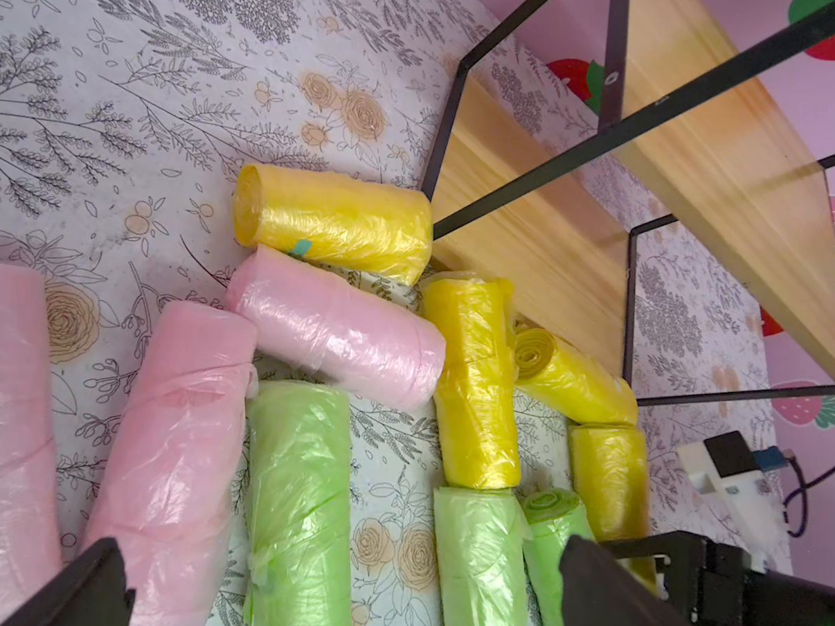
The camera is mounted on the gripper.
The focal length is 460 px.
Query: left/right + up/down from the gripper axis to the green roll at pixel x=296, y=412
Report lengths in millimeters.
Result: 29 millimeters to the left; 76 millimeters down
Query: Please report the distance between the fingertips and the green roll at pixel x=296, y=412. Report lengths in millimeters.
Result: 153 millimeters
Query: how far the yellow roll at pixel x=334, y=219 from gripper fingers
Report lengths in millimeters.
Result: 211 millimeters
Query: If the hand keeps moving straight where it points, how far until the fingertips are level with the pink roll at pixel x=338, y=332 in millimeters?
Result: 166 millimeters
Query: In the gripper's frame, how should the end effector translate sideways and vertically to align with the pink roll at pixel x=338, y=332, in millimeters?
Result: 8 millimeters to the left; 52 millimeters down
